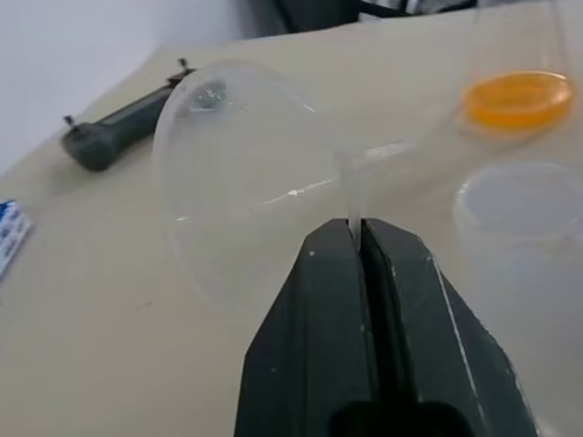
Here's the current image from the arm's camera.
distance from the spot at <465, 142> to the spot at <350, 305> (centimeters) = 44.3
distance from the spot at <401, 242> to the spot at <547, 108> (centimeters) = 44.1
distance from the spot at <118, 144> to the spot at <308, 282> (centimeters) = 62.3
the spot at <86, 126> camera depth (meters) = 0.667
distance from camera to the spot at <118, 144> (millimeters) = 650
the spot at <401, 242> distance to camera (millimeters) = 80
